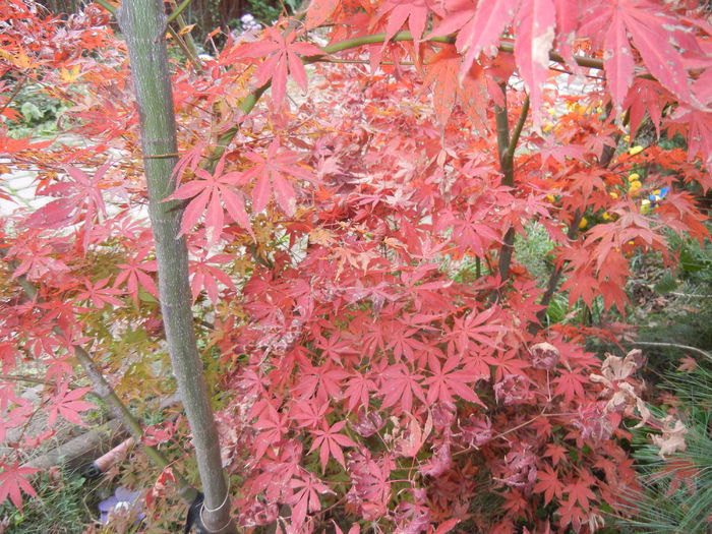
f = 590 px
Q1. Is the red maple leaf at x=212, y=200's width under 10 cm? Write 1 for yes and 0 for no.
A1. 1

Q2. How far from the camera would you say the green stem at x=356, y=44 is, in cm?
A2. Looks like 44.6 cm.

